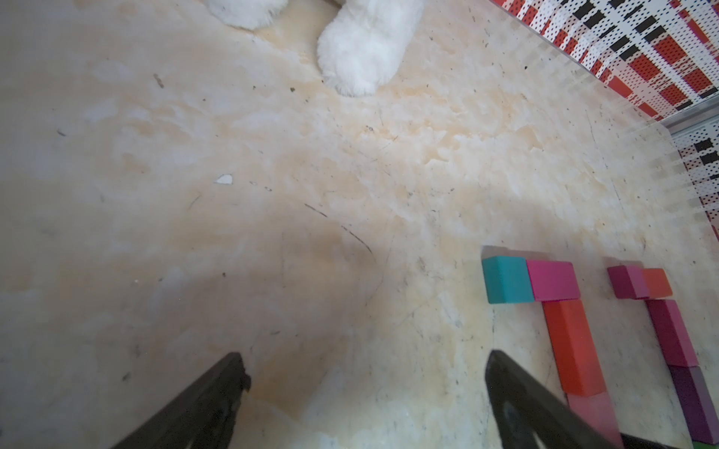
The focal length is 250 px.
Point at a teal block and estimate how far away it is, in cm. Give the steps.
Position in the image: (507, 283)
Edge pixels: (485, 283), (529, 276)
Apparent size = sqrt((529 - 485)^2 + (283 - 276)^2) = 45 px
Real size: about 3.2 cm
Distance = focal length * real size / apparent size = 250 * 3.2 / 45 = 17.8 cm
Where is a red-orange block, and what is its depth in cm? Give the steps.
Position in the image: (567, 324)
Edge pixels: (554, 352), (593, 341)
Apparent size = sqrt((593 - 554)^2 + (352 - 341)^2) = 41 px
Real size: about 3.1 cm
Distance = focal length * real size / apparent size = 250 * 3.1 / 41 = 18.9 cm
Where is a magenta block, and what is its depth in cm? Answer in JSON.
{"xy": [552, 278], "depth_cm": 19.4}
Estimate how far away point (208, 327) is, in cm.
10.8
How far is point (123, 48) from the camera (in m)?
0.126
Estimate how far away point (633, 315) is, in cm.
25.8
